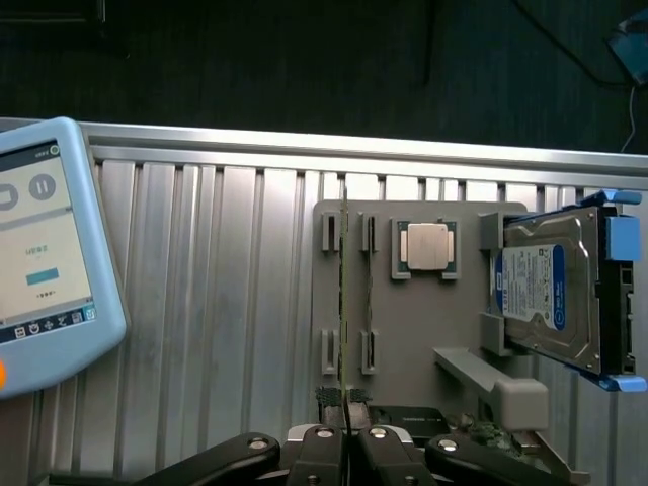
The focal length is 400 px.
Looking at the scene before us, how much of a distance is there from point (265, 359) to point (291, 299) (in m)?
0.062

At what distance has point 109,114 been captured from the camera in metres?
1.201

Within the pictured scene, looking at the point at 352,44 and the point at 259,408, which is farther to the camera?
the point at 352,44

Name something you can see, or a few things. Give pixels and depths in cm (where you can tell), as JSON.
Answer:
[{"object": "CPU chip", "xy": [426, 247], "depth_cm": 36.9}, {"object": "grey parts holder", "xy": [405, 334], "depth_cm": 37.8}, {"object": "teach pendant", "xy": [46, 264], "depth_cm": 34.6}, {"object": "ram", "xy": [345, 305]}, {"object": "blue label", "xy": [542, 294], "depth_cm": 29.1}]

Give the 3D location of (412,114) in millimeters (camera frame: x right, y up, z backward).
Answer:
(279, 414, -1243)

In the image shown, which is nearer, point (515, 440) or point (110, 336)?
point (515, 440)

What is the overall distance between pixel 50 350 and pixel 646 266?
1.853 feet

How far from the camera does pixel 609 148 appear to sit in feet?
4.167

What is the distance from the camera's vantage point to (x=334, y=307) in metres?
0.378

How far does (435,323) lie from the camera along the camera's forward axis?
0.380m

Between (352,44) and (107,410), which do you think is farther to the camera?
(352,44)

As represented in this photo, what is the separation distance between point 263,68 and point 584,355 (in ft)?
3.999

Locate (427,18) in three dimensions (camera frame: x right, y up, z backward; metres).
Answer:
(0.335, 0.734, -1.267)

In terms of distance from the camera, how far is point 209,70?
4.024 feet

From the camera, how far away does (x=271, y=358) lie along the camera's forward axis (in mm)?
379

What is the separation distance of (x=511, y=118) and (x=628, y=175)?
965 millimetres

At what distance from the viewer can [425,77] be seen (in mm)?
1253

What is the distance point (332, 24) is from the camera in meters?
1.254
